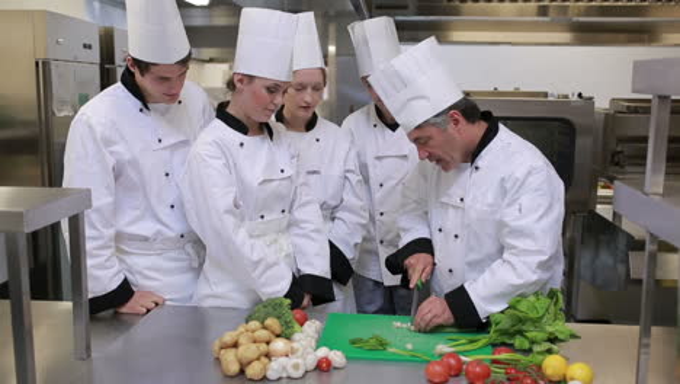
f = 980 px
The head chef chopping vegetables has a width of 0.50 m.
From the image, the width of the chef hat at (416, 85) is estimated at 0.23 m.
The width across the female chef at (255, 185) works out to 0.40 m.
